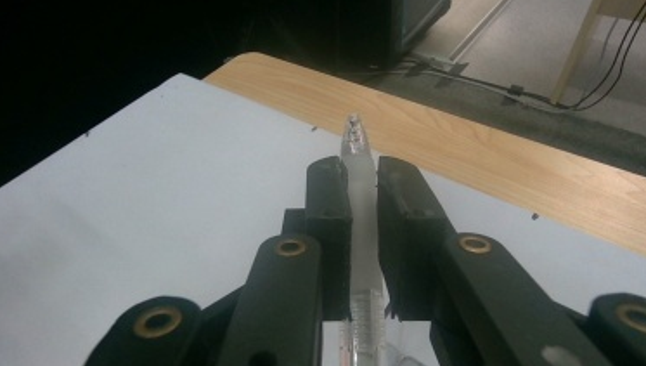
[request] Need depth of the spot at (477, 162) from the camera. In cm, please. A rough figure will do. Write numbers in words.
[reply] thirty-three centimetres
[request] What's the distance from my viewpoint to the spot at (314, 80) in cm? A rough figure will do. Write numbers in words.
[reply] forty-five centimetres
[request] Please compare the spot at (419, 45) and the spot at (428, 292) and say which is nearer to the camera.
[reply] the spot at (428, 292)
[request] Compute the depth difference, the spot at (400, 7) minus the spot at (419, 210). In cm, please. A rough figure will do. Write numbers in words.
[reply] one hundred twenty-nine centimetres
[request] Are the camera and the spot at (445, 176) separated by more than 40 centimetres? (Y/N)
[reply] N
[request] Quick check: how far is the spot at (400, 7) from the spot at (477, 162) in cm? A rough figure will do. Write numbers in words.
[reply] one hundred twenty-one centimetres
